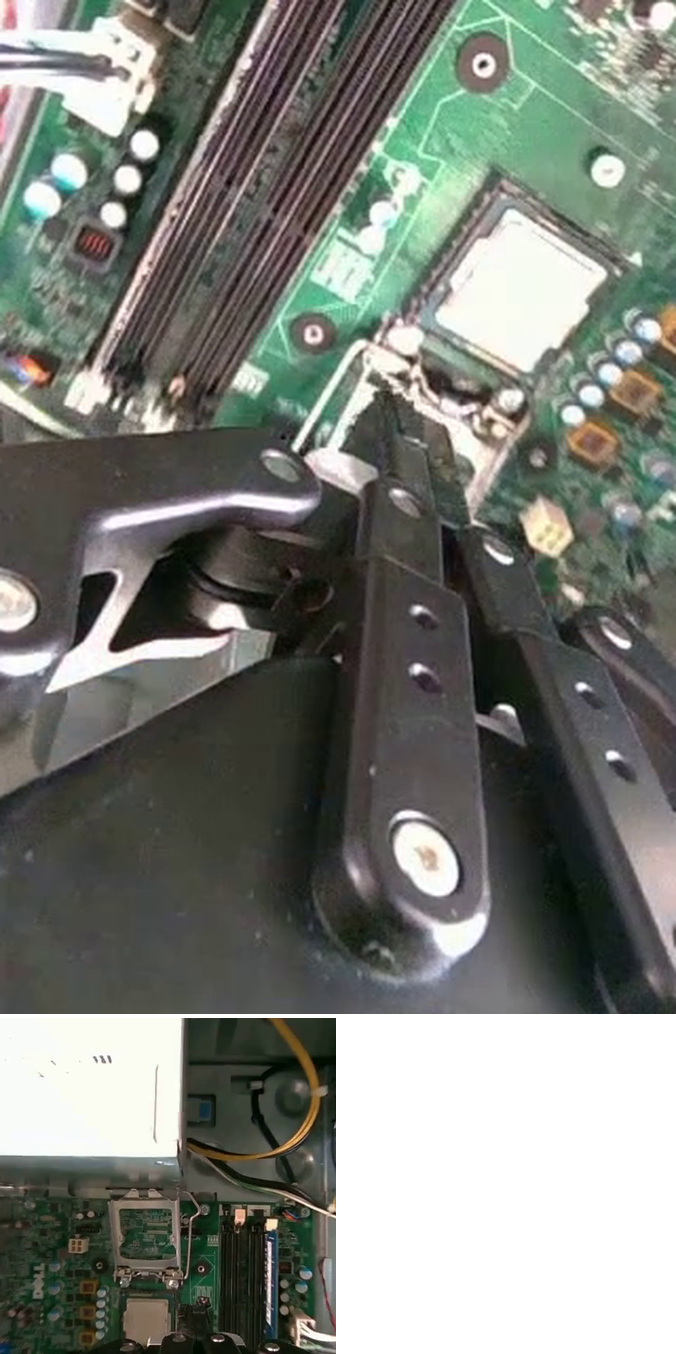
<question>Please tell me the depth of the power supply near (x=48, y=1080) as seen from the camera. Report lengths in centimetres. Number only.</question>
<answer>9.6</answer>
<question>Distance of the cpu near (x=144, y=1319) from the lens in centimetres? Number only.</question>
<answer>22.0</answer>
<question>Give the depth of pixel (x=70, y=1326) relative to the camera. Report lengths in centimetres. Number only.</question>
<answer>22.8</answer>
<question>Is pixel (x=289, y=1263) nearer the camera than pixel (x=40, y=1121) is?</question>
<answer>no</answer>
